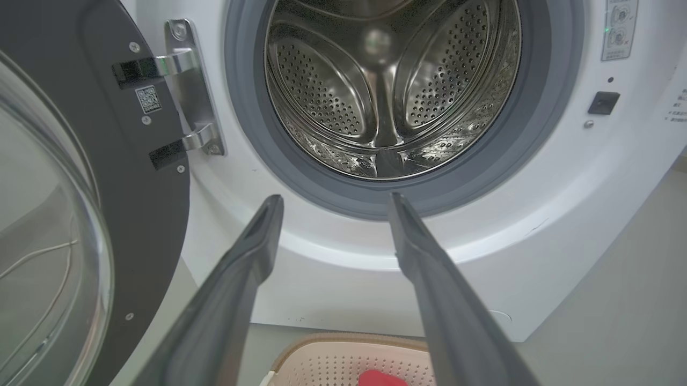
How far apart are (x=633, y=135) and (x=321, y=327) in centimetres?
53.6

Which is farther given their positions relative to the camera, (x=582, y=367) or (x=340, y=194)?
(x=582, y=367)

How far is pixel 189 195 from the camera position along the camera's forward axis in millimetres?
283

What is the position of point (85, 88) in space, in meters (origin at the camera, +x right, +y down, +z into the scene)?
(-0.183, -0.069, 0.182)

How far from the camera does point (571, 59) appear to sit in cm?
23.1

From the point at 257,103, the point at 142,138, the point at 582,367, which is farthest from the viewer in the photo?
the point at 582,367

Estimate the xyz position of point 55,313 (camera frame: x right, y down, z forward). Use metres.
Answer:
(-0.235, 0.105, 0.205)

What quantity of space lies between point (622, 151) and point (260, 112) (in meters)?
0.383

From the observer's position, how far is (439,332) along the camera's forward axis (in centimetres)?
6.1

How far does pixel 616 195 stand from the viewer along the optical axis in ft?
0.940

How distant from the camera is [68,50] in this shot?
0.551 ft

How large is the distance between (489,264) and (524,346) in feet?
0.942

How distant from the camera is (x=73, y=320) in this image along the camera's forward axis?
192mm

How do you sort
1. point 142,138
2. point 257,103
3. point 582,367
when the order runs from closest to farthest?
point 142,138 → point 257,103 → point 582,367

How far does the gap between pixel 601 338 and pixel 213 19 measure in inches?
33.53

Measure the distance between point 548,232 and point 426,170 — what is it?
0.173 meters

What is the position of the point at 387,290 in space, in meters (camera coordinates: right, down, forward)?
(0.073, 0.169, 0.424)

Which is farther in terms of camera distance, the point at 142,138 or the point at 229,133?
the point at 229,133

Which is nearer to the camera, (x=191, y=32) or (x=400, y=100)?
(x=191, y=32)

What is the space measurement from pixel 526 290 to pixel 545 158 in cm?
22.4

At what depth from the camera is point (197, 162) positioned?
320mm

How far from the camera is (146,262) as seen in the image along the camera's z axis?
25.8 cm

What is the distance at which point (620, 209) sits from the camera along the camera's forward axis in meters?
0.297
